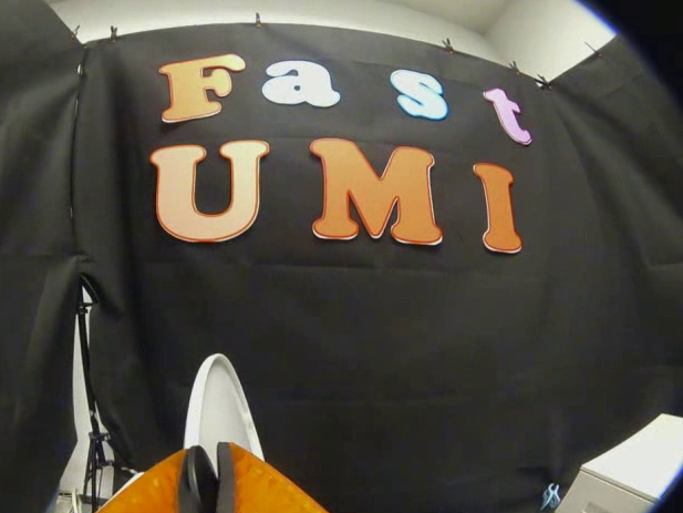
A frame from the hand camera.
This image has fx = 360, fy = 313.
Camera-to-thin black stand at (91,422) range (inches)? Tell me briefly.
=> That's 32.9 inches.
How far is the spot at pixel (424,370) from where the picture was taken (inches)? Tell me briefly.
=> Approximately 39.4 inches.
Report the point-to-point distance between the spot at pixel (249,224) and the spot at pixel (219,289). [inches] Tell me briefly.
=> About 8.9 inches.
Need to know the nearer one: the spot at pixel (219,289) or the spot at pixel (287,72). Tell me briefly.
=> The spot at pixel (219,289) is the nearer one.
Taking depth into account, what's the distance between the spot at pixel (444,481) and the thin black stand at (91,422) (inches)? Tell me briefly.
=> Straight line: 48.1 inches.
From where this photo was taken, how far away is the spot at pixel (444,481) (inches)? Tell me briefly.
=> 38.5 inches.
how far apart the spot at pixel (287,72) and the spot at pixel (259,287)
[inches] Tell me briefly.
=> I get 33.3 inches.
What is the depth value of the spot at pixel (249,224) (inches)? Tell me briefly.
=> Depth: 38.7 inches.
